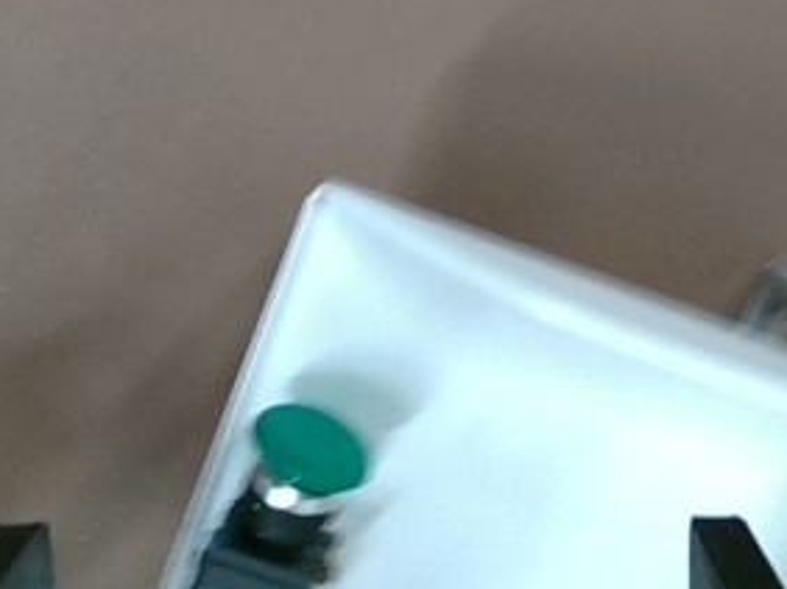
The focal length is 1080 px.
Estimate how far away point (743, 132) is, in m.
0.41
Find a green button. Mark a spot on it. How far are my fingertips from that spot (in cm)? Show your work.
Where the fingertips would meet: pixel (370, 540), depth ≈ 16.4 cm
Green button: pixel (308, 448), depth ≈ 34.0 cm
Forward = object depth − fingertip depth = 34.0 − 16.4 = 17.6 cm
Right of the fingertips ≈ -3.1 cm
Down from the fingertips ≈ 3.5 cm
Straight-line distance = √(forward² + right² + down²) = √(17.6² + (-3.1)² + 3.5²) = 18.2 cm
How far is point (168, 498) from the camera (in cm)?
43.9
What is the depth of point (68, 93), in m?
0.40
